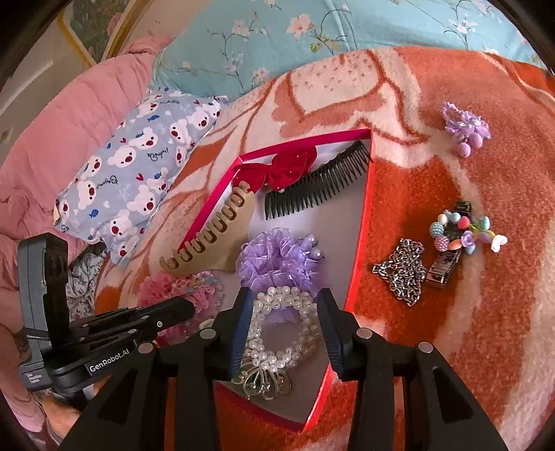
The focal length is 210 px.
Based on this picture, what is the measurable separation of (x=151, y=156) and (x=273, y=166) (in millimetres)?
357

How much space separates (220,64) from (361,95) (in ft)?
1.35

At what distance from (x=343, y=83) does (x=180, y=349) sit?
18.26 inches

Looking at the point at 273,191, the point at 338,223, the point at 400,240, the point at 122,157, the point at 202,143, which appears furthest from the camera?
the point at 202,143

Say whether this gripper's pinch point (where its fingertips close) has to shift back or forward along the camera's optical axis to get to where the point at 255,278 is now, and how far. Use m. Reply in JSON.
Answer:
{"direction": "forward", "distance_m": 0.026}

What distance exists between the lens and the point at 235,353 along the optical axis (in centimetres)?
7.5

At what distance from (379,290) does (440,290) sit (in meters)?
0.05

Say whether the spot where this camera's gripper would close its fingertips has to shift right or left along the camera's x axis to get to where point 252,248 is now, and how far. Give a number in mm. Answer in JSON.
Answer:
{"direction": "left", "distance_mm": 27}

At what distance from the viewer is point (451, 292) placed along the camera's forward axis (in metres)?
0.11

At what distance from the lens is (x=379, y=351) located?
0.07 m

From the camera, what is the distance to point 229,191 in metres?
0.31

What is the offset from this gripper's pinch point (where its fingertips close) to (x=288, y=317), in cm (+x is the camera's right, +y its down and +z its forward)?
(0.4, 1.9, 1.4)

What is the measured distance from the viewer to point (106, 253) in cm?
54.6

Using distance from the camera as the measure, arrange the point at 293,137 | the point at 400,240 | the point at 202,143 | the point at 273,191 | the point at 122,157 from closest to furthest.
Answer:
1. the point at 400,240
2. the point at 273,191
3. the point at 293,137
4. the point at 122,157
5. the point at 202,143

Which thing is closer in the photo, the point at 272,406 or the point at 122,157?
the point at 272,406

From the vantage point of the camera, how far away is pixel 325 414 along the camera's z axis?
10.8 cm

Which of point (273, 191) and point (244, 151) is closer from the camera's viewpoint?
point (273, 191)

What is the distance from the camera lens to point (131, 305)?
277 mm

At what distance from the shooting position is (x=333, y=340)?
8.1 cm

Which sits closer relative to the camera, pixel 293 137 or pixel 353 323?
pixel 353 323

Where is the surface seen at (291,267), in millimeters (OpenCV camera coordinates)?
(7, 22, 155)

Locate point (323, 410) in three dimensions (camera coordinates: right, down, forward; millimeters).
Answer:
(29, 120, 110)

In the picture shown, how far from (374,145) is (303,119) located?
18.8 centimetres

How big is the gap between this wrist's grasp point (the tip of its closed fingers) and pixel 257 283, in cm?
2.9

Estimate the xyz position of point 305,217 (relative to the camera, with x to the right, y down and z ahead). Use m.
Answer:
(0.024, -0.020, 0.217)

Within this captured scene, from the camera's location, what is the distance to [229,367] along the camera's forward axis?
6.6 centimetres

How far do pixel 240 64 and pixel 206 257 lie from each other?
20.80 inches
